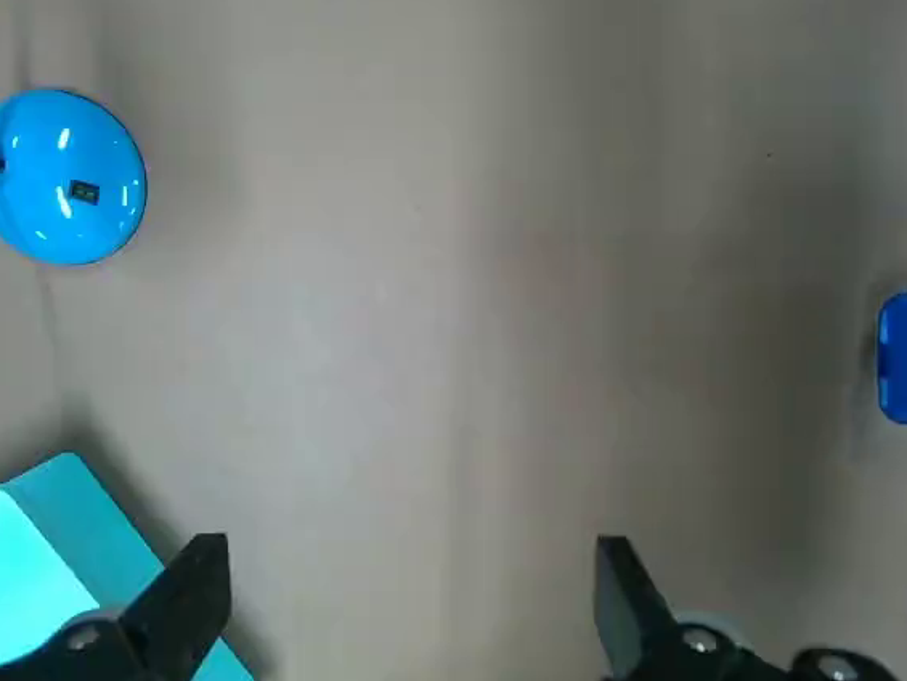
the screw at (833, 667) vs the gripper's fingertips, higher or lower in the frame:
lower
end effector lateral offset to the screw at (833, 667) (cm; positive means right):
6.5
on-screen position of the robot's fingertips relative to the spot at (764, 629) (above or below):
above
